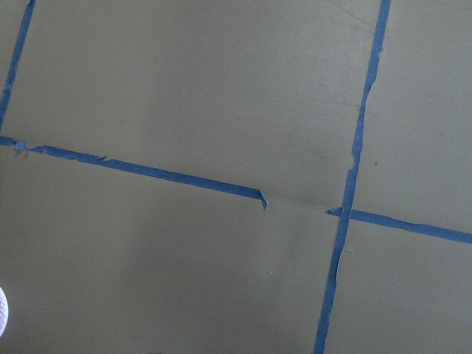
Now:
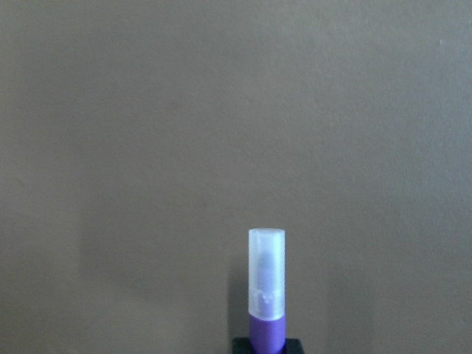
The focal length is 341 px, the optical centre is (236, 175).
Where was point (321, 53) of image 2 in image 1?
[208, 266]
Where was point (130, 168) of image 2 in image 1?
[99, 311]
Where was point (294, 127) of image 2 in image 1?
[187, 303]
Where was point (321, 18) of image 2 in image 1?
[211, 247]
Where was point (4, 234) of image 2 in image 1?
[29, 334]
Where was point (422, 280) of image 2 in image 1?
out of view
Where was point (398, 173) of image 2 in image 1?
[237, 339]
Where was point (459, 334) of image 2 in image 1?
out of view
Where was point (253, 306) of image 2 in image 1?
out of view
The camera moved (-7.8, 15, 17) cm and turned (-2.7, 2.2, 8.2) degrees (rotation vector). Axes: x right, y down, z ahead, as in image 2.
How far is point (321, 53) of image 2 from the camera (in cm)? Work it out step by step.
Match in image 1: (208, 266)
Lens distortion: small
Corrected for the turn = (208, 266) rotated by (2.7, -2.2, -8.2) degrees = (207, 253)
Shift in y = 253 − 53 = 200 px
Pixels from centre = 253 − 175 = 78 px
Depth = (focal length × move down − pixels from centre × move ahead) ÷ shift = (341 × 15 − 78 × 17) ÷ 200 = (5115 − 1326) ÷ 200 = 3789 ÷ 200 = 18.9 cm
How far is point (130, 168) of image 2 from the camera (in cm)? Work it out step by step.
Match in image 1: (99, 311)
Lens distortion: small
Corrected for the turn = (99, 311) rotated by (2.7, -2.2, -8.2) degrees = (106, 313)
Shift in y = 313 − 168 = 145 px
Pixels from centre = 313 − 175 = 138 px
Depth = (focal length × move down − pixels from centre × move ahead) ÷ shift = (341 × 15 − 138 × 17) ÷ 145 = (5115 − 2346) ÷ 145 = 2769 ÷ 145 = 19.1 cm
